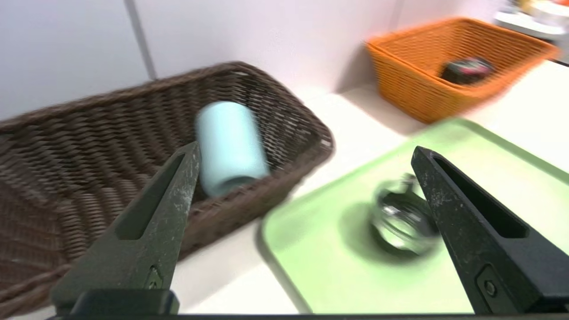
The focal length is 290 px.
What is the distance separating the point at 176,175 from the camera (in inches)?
3.89

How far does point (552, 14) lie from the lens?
0.825 metres

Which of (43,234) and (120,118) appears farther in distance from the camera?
(120,118)

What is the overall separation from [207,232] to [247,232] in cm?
5.6

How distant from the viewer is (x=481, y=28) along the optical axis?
553 mm

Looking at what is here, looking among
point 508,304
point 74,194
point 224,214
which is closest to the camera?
point 508,304

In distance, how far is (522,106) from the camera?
49.6cm

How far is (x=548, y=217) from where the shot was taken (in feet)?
1.073

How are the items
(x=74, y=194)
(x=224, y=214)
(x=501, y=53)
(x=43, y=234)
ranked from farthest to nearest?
(x=501, y=53), (x=74, y=194), (x=43, y=234), (x=224, y=214)

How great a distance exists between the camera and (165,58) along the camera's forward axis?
318 mm

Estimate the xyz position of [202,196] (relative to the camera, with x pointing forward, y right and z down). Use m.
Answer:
(0.332, -0.095, 0.040)

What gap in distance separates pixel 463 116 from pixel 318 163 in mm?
352

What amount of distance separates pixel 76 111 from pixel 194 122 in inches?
4.86

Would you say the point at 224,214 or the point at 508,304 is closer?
the point at 508,304

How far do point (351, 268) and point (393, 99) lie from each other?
1.048ft

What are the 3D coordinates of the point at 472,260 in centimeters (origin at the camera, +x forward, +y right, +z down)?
(8.3, 5.5, 2.9)

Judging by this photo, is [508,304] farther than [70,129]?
No

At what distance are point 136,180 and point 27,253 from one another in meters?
0.126

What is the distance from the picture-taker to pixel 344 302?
25.8 centimetres

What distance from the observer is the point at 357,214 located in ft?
1.073

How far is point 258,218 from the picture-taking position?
1.062ft

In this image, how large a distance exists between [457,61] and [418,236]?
38.2cm

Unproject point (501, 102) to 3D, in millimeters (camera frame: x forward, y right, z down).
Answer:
(508, 389, -108)
